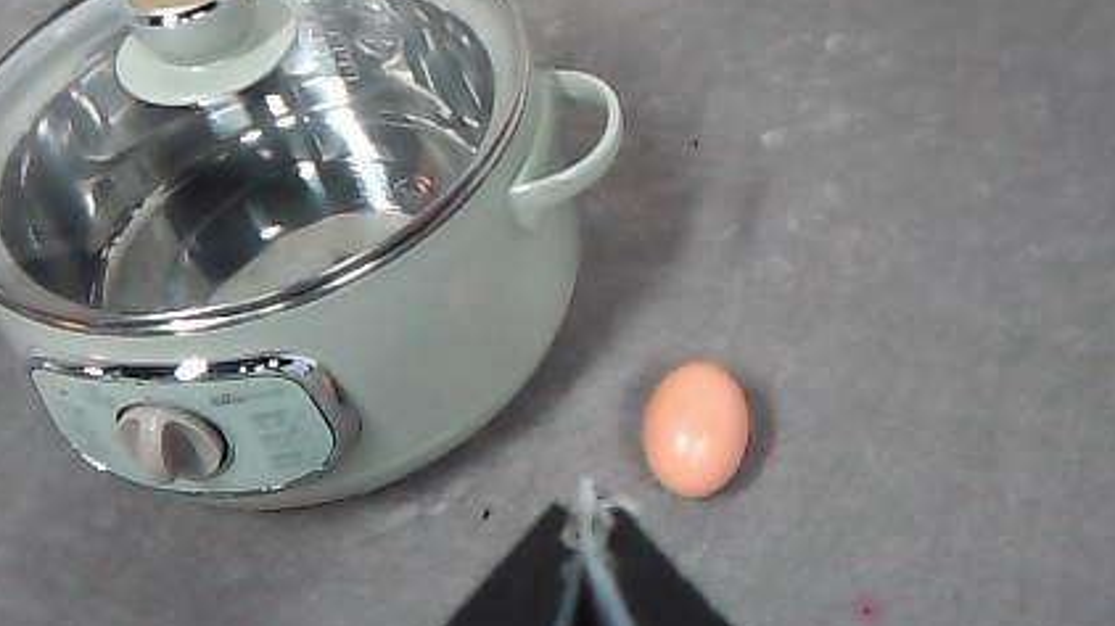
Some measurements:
Photographed from the same distance, which would take up more pixels in the image, the pot near (254, 196) or the egg near (696, 429)? Answer in JSON. -> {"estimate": "the pot"}
To close the gap between the knob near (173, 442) and the egg near (696, 429) by moving only the knob, which way should the arm slide it in the image, right or left? Answer in JSON. -> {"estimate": "right"}
If the image were flipped top to bottom before planning, on which side, right or left, would the knob appear? Answer in JSON. -> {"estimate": "left"}
If x runs from the photo's left edge rightward, is the egg near (696, 429)'s x minus the lid's x positive? Answer in JSON. -> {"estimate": "yes"}
